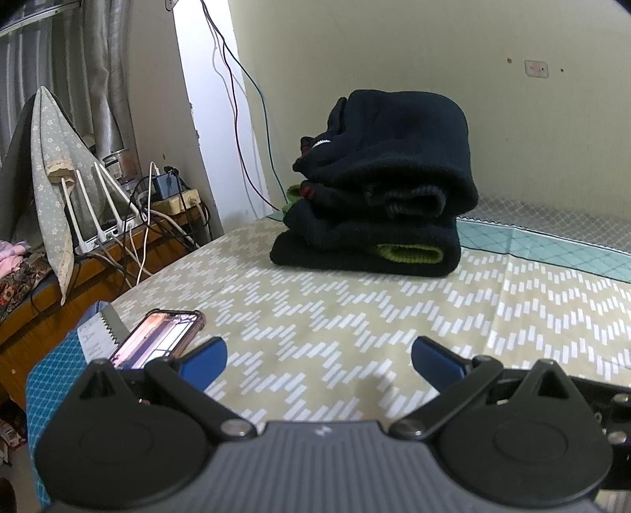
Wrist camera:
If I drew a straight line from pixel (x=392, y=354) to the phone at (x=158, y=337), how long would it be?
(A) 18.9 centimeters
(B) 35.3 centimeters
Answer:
A
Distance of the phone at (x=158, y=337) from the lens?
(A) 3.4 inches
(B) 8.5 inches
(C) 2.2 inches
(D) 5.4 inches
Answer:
B
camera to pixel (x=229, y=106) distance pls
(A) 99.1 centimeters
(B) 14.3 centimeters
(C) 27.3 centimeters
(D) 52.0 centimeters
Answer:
D
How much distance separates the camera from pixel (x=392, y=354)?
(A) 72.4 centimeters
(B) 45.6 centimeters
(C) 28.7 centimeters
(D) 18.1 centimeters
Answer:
D
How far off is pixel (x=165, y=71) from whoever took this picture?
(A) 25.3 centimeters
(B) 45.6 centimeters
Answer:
B
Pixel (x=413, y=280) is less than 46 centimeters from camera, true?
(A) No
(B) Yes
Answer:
B
